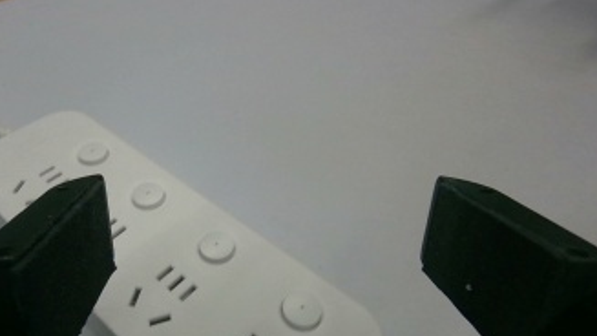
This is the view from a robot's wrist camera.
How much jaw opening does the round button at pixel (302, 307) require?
0.6 inches

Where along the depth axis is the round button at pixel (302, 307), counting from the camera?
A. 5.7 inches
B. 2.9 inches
A. 5.7 inches

